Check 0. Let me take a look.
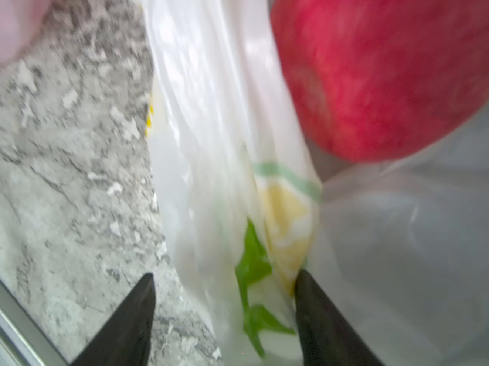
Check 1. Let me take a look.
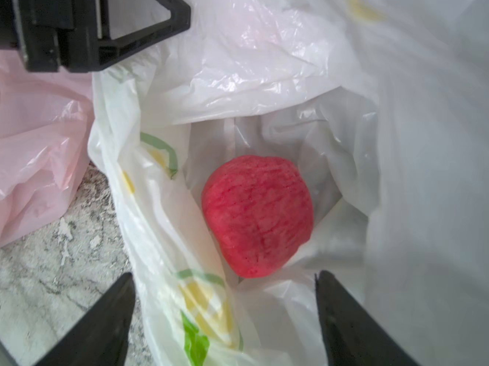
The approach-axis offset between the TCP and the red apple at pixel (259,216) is 5.3 centimetres.
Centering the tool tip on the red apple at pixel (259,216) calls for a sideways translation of 1.9 centimetres to the right.
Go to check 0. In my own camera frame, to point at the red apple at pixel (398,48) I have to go up.
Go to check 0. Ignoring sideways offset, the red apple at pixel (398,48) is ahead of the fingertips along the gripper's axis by 0.8 centimetres.
